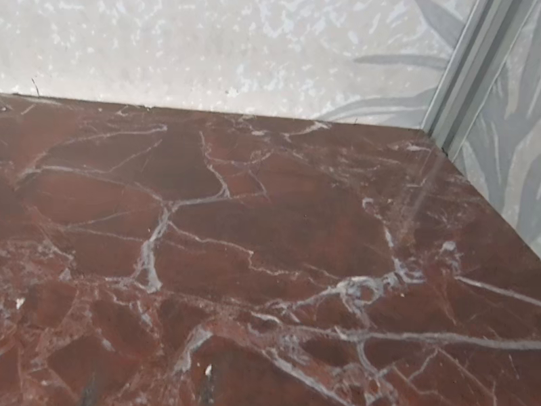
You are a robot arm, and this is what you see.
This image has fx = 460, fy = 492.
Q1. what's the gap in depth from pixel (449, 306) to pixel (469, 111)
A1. around 22.0 cm

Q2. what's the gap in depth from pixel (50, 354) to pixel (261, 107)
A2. around 30.5 cm

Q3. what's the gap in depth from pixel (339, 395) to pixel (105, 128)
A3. around 15.5 cm

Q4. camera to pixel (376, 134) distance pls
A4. around 47.3 cm

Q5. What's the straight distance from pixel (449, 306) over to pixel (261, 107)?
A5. around 28.2 cm

